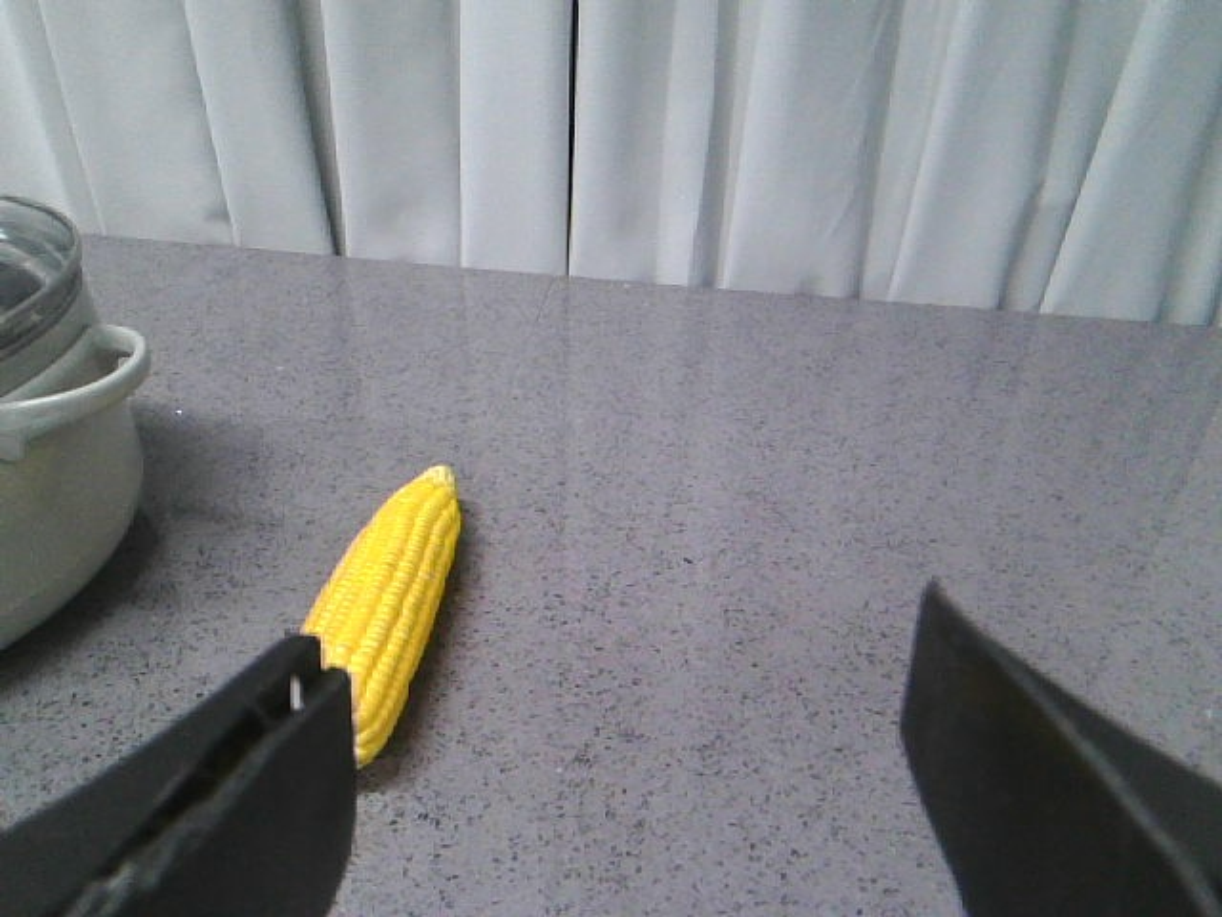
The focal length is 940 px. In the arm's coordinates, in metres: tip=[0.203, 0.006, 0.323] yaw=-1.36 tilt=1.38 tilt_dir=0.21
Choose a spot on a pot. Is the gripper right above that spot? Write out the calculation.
Pot: pixel (69, 367)
Spot straight below the gripper: below the image
Offset right in the image ~ -0.217 m
Offset up in the image ~ 0.253 m
Image right, in the arm's axes = (cos(yaw), sin(yaw)) = (cos(-1.36), sin(-1.36)) = (0.209, -0.978)
Image up, in the arm's axes = (-sin(yaw), cos(yaw)) = (0.978, 0.209)
Move = offset right * image right + offset up * image up = -0.217 * (0.209, -0.978) + 0.253 * (0.978, 0.209) = (0.202, 0.265) m
Goal = tip + move = (0.203, 0.006) + (0.202, 0.265) = (0.405, 0.271) m
Length of the move = sqrt(0.202**2 + 0.265**2) = 0.333 m
Lined up (within 0.02 m)? 0.333 >= 0.02, so no
